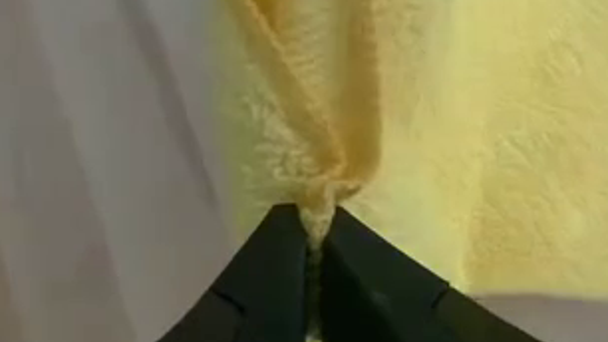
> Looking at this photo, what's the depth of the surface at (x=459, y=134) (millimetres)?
I'd say 219 mm.
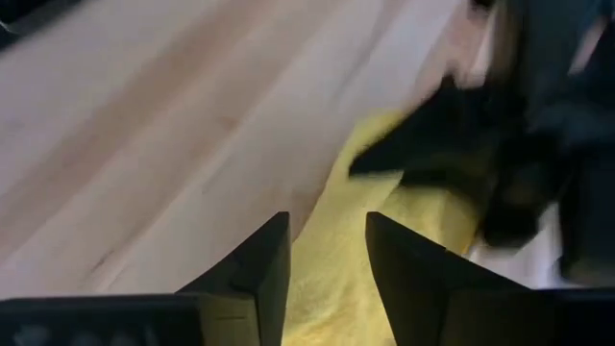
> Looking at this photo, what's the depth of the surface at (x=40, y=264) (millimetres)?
I'd say 160 mm.
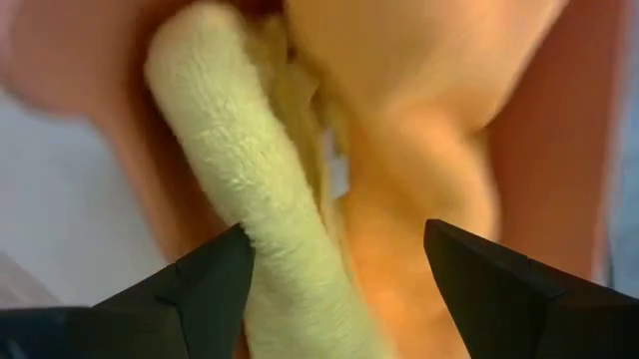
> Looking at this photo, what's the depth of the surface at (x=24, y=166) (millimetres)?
I'd say 128 mm.
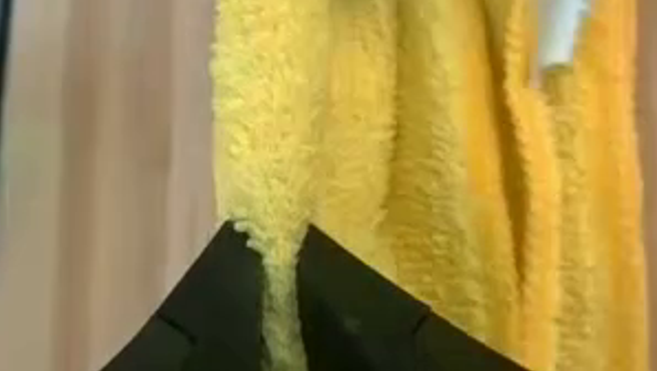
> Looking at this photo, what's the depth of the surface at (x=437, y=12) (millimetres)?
I'd say 128 mm.
